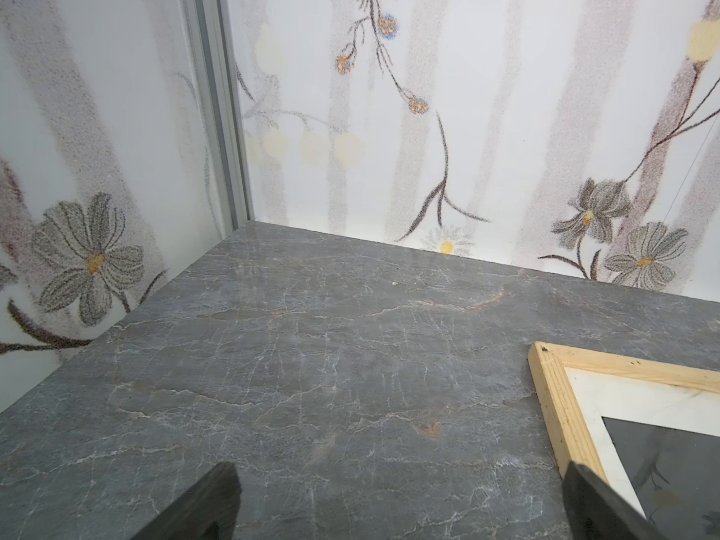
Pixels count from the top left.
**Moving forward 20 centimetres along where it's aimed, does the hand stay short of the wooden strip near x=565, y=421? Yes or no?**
no

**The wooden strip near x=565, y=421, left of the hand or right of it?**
right

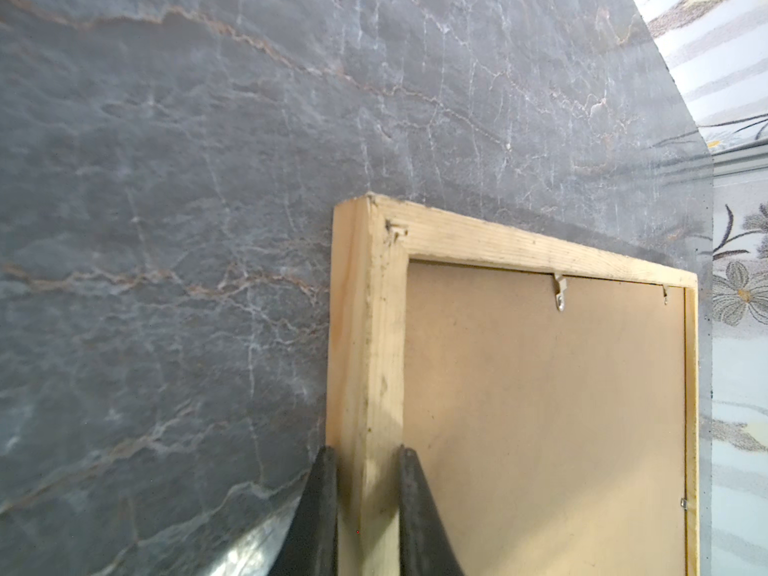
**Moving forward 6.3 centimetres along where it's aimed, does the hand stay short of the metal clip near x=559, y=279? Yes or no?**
yes

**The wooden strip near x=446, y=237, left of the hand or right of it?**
right

